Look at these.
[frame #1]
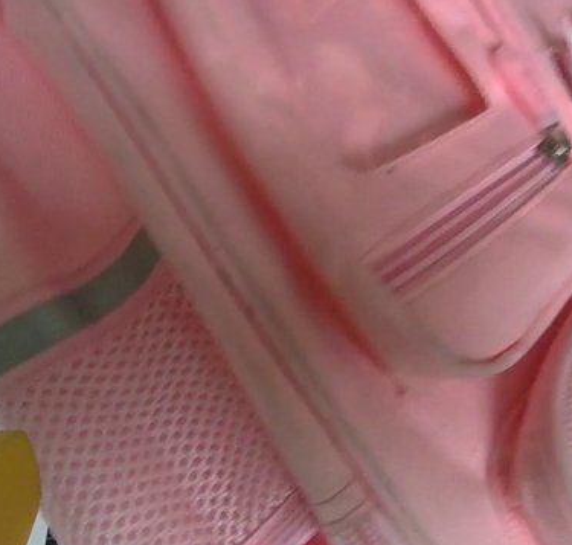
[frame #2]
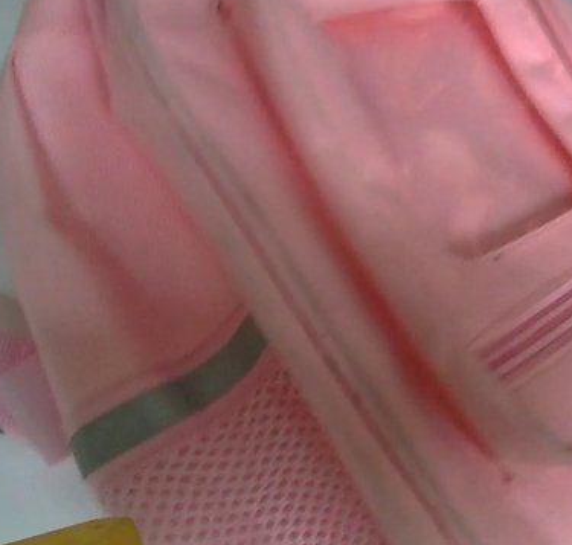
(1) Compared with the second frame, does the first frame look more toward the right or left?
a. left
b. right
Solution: b. right
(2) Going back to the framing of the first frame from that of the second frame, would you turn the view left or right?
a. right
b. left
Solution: a. right
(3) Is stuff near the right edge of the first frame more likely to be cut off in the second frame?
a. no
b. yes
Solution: b. yes
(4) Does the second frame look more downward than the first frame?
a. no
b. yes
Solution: a. no
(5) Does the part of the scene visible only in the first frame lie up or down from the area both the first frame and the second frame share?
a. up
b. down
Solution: b. down
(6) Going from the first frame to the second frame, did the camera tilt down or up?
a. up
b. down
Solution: a. up
